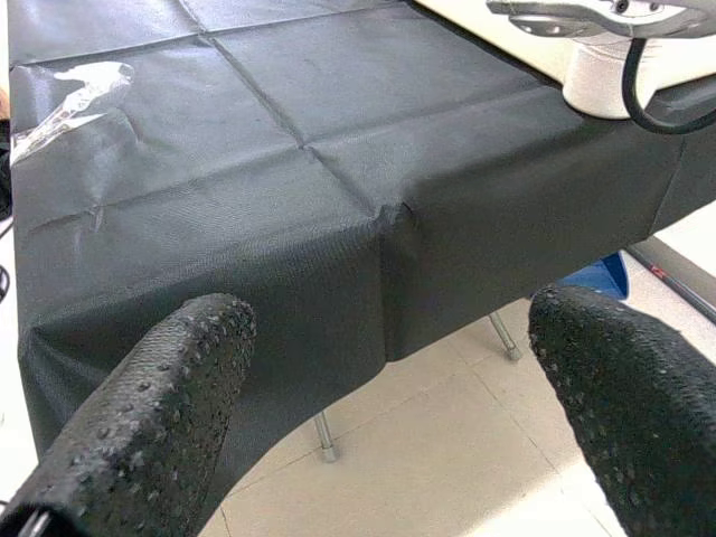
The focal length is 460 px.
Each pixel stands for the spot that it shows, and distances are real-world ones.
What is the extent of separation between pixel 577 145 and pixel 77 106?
0.330m

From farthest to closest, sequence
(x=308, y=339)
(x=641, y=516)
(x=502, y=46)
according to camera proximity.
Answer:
(x=502, y=46)
(x=308, y=339)
(x=641, y=516)

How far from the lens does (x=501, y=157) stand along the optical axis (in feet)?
0.940

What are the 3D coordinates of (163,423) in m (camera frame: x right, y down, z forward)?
(-0.027, 0.022, 0.061)

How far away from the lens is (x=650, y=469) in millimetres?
64

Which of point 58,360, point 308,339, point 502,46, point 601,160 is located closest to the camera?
point 58,360

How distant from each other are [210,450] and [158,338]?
21mm

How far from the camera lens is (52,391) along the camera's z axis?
19.7 centimetres

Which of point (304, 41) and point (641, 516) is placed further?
point (304, 41)

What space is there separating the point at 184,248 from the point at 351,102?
0.172 m

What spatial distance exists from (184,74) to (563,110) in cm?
28.4

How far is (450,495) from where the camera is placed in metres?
0.790

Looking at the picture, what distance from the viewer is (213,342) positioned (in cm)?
8.0

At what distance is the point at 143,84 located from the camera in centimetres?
33.6

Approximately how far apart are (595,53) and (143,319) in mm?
313

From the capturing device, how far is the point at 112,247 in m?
0.224

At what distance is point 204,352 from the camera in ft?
0.248

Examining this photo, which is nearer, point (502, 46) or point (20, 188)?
point (20, 188)

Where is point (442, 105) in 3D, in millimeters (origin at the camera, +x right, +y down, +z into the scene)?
(55, -115, 330)

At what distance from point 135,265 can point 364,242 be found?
0.113 meters

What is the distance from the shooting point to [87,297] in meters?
0.205

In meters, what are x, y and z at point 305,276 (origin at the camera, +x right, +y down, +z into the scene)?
(-0.031, 0.007, 0.235)

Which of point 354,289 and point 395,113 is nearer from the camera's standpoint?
point 354,289
